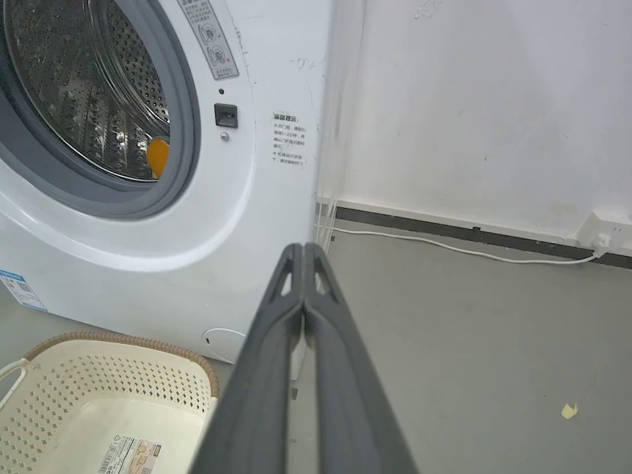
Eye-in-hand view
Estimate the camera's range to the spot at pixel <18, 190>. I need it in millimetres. 436
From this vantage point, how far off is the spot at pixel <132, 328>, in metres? 0.577
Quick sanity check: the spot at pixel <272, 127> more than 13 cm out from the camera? Yes.
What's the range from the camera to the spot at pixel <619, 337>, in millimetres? 740
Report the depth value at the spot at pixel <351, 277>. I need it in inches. 32.0
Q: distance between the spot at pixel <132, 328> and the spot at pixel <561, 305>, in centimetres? 96.2
